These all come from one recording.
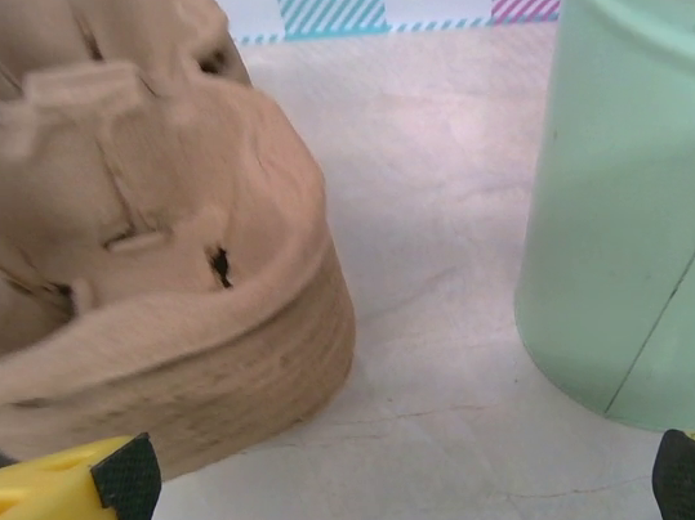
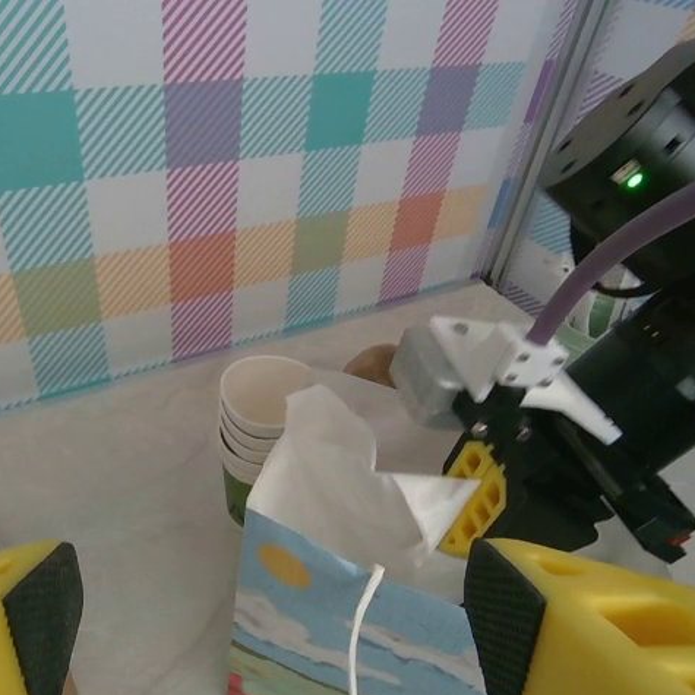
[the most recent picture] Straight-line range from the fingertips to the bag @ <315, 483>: 196 millimeters.
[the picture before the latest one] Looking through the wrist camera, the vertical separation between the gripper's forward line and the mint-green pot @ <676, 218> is 33 millimeters up.
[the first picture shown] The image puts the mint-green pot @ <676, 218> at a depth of 113 millimeters.
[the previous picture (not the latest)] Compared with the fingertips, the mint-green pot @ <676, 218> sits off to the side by 61 millimeters to the right.
